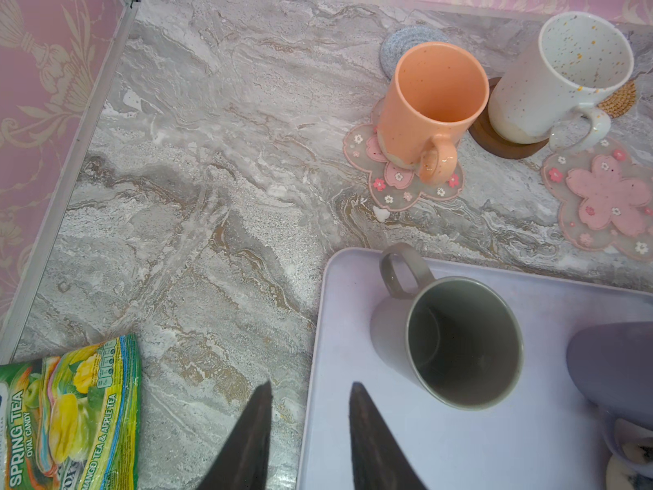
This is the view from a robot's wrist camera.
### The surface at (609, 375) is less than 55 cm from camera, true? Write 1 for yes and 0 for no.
1

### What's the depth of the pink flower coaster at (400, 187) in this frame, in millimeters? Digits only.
343

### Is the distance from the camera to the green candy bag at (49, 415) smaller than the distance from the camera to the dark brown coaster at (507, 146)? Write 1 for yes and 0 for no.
1

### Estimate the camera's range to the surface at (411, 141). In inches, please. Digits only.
11.2

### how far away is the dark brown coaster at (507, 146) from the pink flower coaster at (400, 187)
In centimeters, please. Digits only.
14.3

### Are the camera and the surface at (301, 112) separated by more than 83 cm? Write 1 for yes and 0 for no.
0

